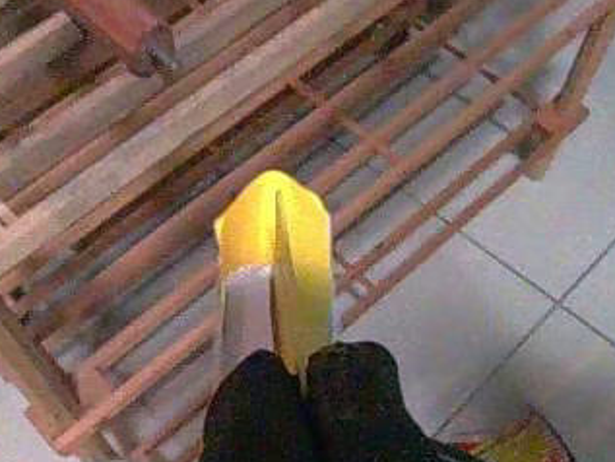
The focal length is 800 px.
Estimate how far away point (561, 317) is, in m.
0.778
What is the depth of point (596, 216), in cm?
82.4
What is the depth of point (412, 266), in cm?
74.3
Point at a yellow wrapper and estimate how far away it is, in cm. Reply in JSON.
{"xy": [272, 261], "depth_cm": 12.3}
